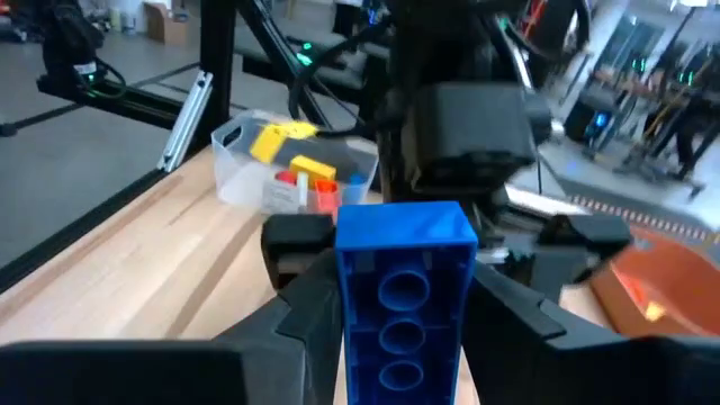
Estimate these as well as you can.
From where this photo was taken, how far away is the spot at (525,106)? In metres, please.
approx. 0.152 m

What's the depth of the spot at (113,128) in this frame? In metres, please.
approx. 2.093 m

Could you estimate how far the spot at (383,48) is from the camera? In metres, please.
approx. 0.830 m

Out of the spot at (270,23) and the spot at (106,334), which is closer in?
the spot at (106,334)

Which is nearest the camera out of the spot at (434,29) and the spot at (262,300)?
the spot at (434,29)

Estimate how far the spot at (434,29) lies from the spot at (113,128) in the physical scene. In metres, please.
approx. 2.451 m

